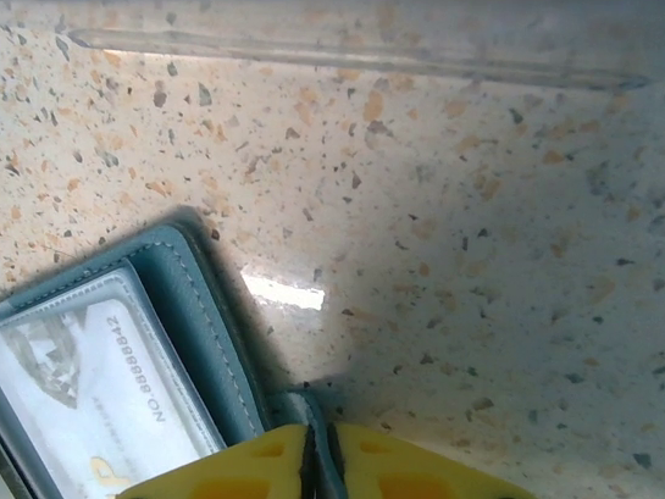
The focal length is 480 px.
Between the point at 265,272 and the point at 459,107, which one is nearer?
the point at 459,107

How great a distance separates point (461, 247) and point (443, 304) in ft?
0.035

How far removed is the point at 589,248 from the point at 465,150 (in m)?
0.023

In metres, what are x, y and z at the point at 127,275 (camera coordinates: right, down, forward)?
(-0.040, 0.005, 0.092)

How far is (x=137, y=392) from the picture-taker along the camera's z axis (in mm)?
98

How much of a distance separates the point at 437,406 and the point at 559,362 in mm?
23

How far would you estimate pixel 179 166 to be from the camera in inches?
3.59

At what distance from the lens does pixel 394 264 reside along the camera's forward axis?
0.272ft

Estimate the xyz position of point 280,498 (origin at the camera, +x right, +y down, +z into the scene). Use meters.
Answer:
(-0.007, 0.033, 0.061)

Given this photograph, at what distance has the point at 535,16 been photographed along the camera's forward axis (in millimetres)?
66

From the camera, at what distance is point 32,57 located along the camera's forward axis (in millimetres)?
95

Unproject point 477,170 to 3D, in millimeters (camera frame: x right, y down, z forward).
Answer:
(22, -12, 74)

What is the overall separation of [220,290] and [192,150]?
0.093 feet

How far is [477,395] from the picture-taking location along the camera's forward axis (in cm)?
8.5

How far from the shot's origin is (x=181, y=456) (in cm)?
10.0

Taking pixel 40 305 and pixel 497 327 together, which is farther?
pixel 40 305

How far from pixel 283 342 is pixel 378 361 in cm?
2.0

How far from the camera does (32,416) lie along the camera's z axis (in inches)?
4.50

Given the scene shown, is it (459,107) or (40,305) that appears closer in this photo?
(459,107)

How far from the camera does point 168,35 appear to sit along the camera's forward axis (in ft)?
0.275

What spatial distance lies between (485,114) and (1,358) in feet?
0.396
